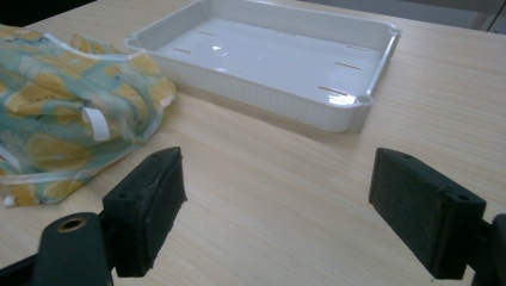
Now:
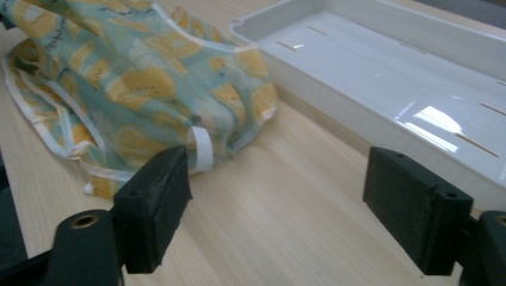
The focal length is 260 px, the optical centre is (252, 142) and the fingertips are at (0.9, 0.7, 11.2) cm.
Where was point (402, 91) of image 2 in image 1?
[279, 65]
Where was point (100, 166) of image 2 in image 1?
[15, 174]
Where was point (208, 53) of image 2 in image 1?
[103, 64]
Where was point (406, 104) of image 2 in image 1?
[282, 74]
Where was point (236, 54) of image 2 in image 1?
[130, 60]
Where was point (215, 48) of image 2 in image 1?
[109, 59]
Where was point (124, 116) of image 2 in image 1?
[31, 126]
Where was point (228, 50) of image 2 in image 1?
[122, 59]
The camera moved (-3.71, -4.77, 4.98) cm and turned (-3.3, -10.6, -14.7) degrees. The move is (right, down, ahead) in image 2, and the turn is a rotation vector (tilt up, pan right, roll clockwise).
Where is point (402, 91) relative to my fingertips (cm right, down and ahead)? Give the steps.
Same point in image 1: (279, 65)
Lens distortion: small
Without the rotation = (279, 65) rotated by (3.3, 10.6, 14.7) degrees = (352, 61)
Shift in x = 352 - 402 = -50 px
Pixels from centre = 352 - 252 = 100 px
Depth = (focal length · move right - pixels from centre · move ahead) / shift = (260 · (-3.71) - 100 · 4.98) / (-50) = (-964.6 - 498) / (-50) = -1462.6 / (-50) = 29.3 cm
Right of the camera ≈ 17.1 cm
Down from the camera ≈ -5.9 cm
From the fingertips = (right, down, depth) - fingertips = (17.1, -5.9, 29.3) - (0.9, 0.7, 11.2) = (16.2, -6.6, 18.1) cm
Between the fingers? no
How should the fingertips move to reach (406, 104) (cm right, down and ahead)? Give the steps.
Same point in image 1: (282, 74)
Lens distortion: small
Without the rotation = (282, 74) rotated by (3.3, 10.6, 14.7) degrees = (352, 71)
Shift in x = 352 - 406 = -54 px
Pixels from centre = 352 - 252 = 100 px
Depth = (focal length · move right - pixels from centre · move ahead) / shift = (260 · (-3.71) - 100 · 4.98) / (-54) = (-964.6 - 498) / (-54) = -1462.6 / (-54) = 27.1 cm
Right of the camera ≈ 16.2 cm
Down from the camera ≈ -4.1 cm
From the fingertips = (right, down, depth) - fingertips = (16.2, -4.1, 27.1) - (0.9, 0.7, 11.2) = (15.3, -4.8, 15.9) cm
Between the fingers? no
